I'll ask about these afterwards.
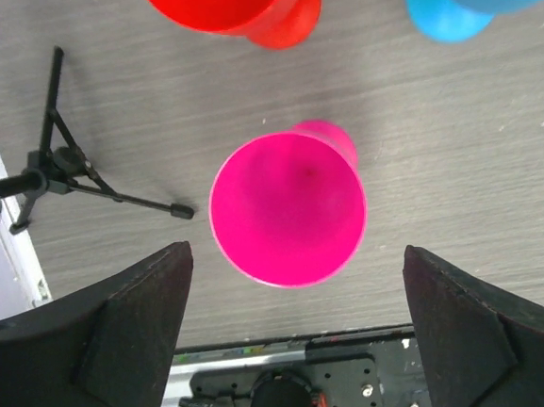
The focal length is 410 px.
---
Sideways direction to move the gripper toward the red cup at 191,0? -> left
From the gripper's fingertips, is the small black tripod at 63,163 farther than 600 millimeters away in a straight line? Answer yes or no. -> no
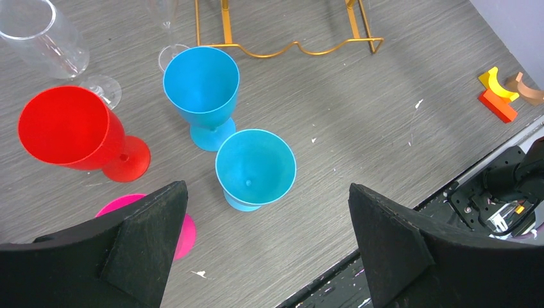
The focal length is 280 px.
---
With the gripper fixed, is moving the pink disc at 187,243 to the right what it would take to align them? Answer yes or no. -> yes
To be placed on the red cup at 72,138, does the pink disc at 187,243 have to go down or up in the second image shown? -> up
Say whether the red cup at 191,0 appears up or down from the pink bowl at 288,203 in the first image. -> up
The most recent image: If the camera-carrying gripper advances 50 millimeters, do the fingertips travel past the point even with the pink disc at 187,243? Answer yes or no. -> no
